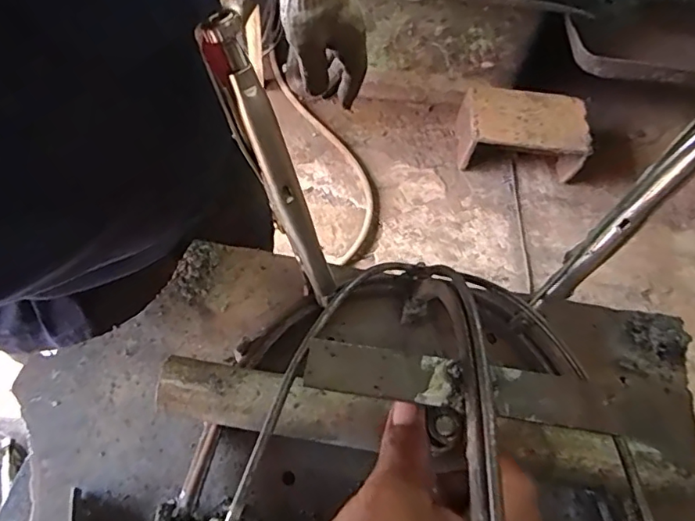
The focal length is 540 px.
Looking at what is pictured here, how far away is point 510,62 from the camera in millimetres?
1581

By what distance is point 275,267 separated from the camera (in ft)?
1.20

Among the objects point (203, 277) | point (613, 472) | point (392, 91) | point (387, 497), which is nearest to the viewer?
point (387, 497)

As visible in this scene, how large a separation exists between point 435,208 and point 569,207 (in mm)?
371

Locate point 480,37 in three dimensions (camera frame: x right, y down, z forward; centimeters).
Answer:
(34.9, -59.5, 150.8)

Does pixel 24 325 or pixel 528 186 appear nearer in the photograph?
pixel 24 325

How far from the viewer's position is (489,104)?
1482 millimetres

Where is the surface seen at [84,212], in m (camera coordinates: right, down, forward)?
(-0.141, -0.026, 0.275)

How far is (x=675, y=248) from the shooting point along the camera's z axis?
59.88 inches

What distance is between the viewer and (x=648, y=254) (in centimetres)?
153.6

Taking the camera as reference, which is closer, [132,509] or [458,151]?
[132,509]

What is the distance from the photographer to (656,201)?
10.93 inches

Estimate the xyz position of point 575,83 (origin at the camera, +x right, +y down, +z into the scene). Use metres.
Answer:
(0.760, -0.597, 1.936)

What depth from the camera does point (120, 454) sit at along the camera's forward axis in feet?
0.98

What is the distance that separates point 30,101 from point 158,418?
18.8 centimetres

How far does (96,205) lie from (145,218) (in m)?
0.04

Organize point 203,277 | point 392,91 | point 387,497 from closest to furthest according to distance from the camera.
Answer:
point 387,497
point 203,277
point 392,91

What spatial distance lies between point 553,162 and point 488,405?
1484 millimetres

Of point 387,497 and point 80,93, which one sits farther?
point 80,93

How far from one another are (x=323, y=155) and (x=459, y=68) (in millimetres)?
468

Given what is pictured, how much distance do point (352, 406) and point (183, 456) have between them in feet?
0.35

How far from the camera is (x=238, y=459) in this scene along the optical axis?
1.018ft

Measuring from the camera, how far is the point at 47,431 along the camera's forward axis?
0.29m
